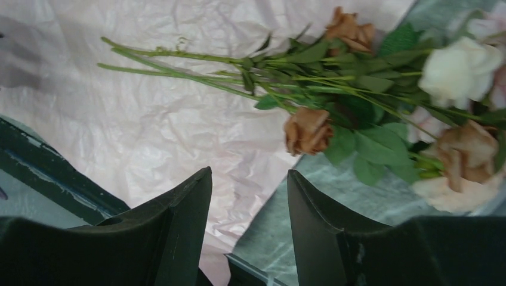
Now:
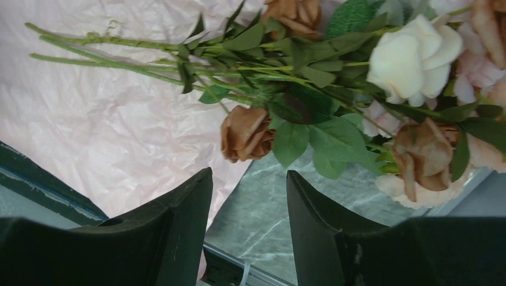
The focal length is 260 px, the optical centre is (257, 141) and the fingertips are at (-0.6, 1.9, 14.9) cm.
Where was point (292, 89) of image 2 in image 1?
[340, 100]
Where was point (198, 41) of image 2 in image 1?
[262, 55]
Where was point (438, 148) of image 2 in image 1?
[482, 141]
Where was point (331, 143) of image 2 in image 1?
[374, 147]
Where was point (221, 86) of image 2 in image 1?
[276, 95]
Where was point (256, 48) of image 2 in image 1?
[316, 62]
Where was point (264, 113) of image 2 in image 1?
[326, 112]
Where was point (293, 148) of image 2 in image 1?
[341, 149]
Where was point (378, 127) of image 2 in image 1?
[421, 131]
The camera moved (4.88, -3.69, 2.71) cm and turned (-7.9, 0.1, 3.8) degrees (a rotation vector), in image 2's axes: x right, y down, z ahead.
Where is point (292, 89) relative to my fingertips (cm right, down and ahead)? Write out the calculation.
Match in image 1: (340, 100)
Lens distortion: small
Corrected for the turn = (340, 100) rotated by (7.9, -0.1, -3.8) degrees = (338, 57)
Parallax in x = 338 - 292 = 46 px
Pixels from centre = 338 - 257 = 81 px
Depth = (focal length * move right - pixels from centre * move ahead) / parallax = (260 * 4.88 - 81 * 2.71) / 46 = (1268.8 - 219.51) / 46 = 1049.29 / 46 = 22.8 cm
Right of the camera = (x - centre x) * depth / focal length = (292 - 257) * 22.8 / 260 = 3.1 cm
Down from the camera = (y - centre y) * depth / focal length = (89 - 141) * 22.8 / 260 = -4.6 cm
Offset = (right, down, depth) - fingertips = (3.1, -4.6, 22.8) - (-0.6, 1.9, 14.9) = (3.7, -6.5, 7.9) cm
Would closing now pinch that exact spot? no
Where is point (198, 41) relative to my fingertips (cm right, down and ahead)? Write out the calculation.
Match in image 1: (262, 55)
Lens distortion: small
Corrected for the turn = (262, 55) rotated by (7.9, -0.1, -3.8) degrees = (255, 13)
Parallax in x = 255 - 198 = 57 px
Pixels from centre = 255 - 257 = -2 px
Depth = (focal length * move right - pixels from centre * move ahead) / parallax = (260 * 4.88 - (-2) * 2.71) / 57 = (1268.8 - (-5.42)) / 57 = 1274.22 / 57 = 22.4 cm
Right of the camera ~ -5.2 cm
Down from the camera ~ -8.8 cm
Offset = (right, down, depth) - fingertips = (-5.2, -8.8, 22.4) - (-0.6, 1.9, 14.9) = (-4.6, -10.7, 7.5) cm
Would closing now pinch that exact spot? no
